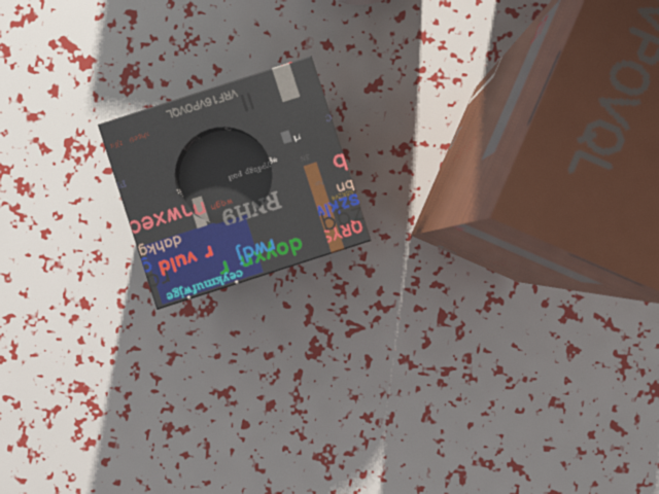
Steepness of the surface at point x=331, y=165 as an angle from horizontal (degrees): 0°
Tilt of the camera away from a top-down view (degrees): 0°
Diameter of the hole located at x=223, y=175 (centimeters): 2.7 cm
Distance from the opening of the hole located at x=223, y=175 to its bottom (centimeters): 0.7 cm
